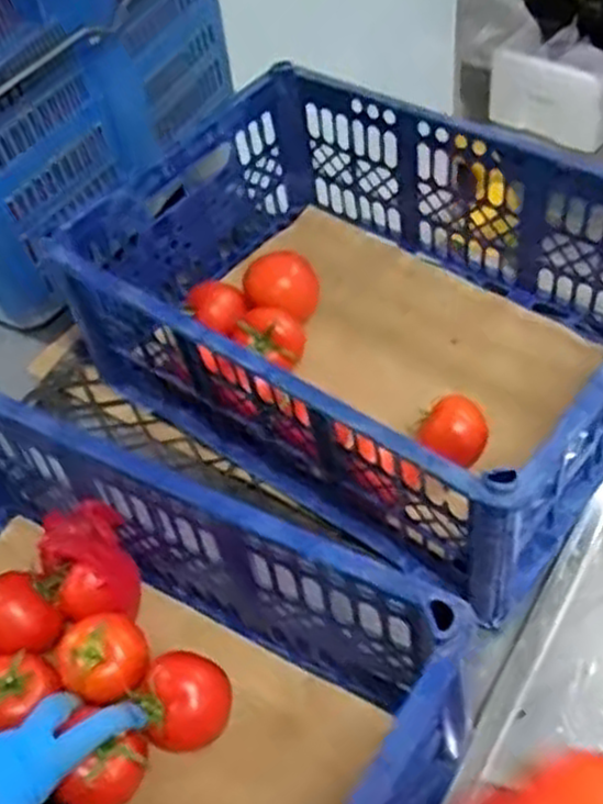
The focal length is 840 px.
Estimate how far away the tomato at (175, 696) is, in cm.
55.9
